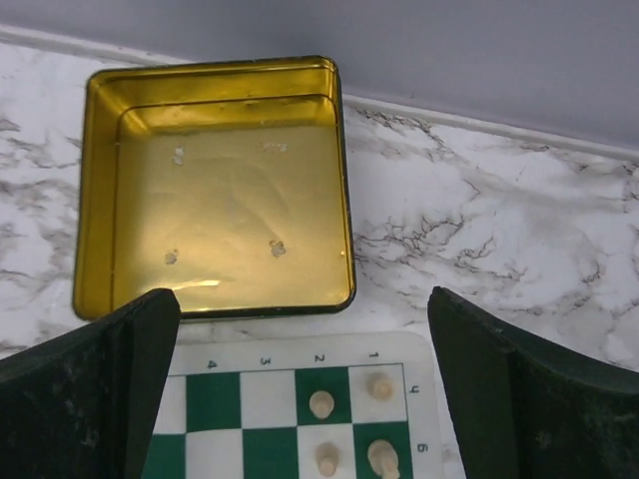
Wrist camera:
With the spot at pixel x=590, y=64 set to zero depth, the spot at pixel x=13, y=260 sits at 4.6 centimetres.
Of the spot at pixel x=468, y=316 and the spot at pixel x=187, y=105, the one in front from the camera's view is the spot at pixel x=468, y=316.
The depth of the spot at pixel x=545, y=224 is 31.9 centimetres.
